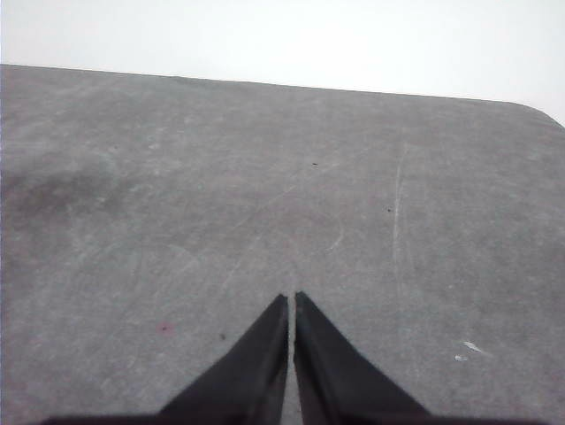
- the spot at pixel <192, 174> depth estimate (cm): 41.8
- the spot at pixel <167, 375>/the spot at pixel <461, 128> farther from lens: spot at pixel <461, 128>
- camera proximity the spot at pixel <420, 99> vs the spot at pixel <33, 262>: spot at pixel <33, 262>
